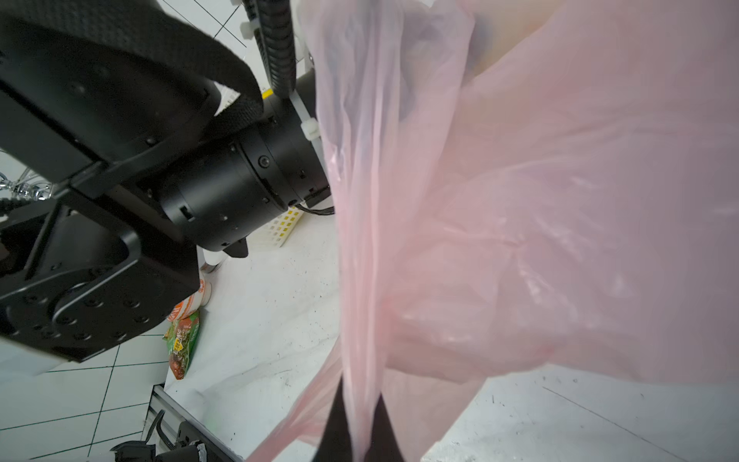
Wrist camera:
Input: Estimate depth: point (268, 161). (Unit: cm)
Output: 13.1
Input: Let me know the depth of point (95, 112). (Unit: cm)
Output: 9.0
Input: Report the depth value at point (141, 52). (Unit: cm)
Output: 7.2
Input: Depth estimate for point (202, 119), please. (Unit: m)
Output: 0.110
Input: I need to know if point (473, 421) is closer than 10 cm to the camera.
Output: no
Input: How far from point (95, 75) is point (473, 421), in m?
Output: 0.293
